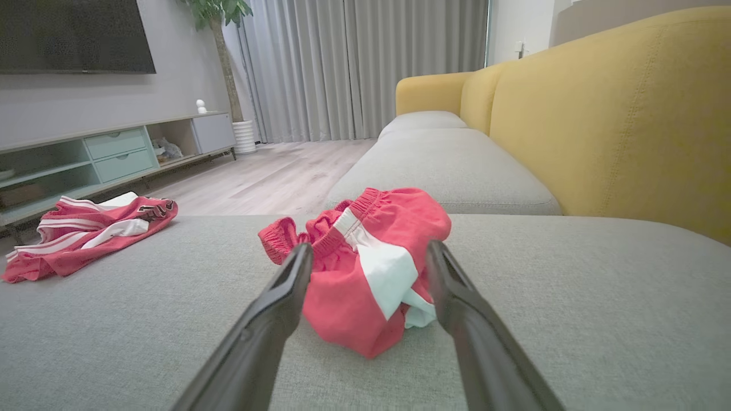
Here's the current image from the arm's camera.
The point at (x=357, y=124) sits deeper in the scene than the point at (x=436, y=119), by 1.69 meters.
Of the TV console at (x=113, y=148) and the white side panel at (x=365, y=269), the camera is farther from the TV console.
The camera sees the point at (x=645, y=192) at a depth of 0.49 meters.
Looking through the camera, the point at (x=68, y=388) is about 0.22 meters away.
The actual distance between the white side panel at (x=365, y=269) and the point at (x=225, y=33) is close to 4.23 meters.
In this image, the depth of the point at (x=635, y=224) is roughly 0.41 meters.
